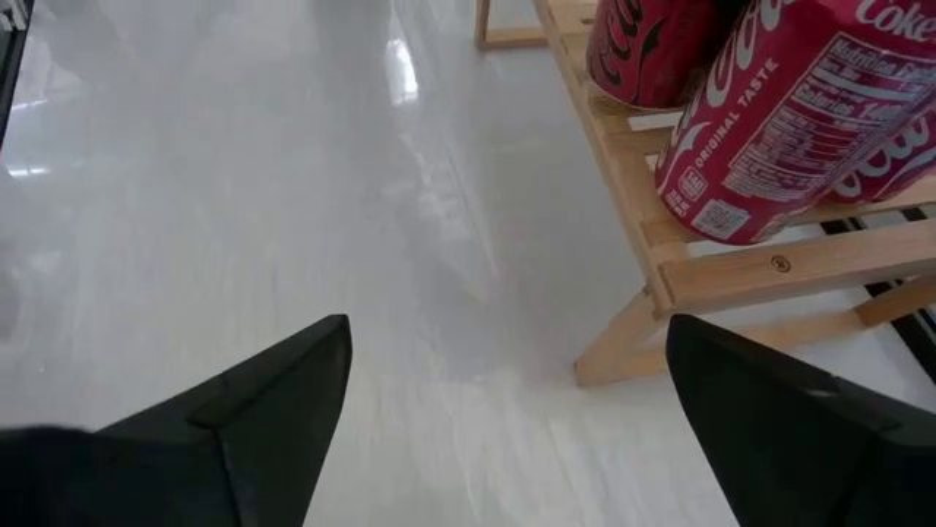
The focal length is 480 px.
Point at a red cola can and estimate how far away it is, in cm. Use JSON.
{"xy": [821, 81], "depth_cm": 14.0}
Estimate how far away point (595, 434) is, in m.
0.346
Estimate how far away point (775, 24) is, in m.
0.145
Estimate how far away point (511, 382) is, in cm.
36.1
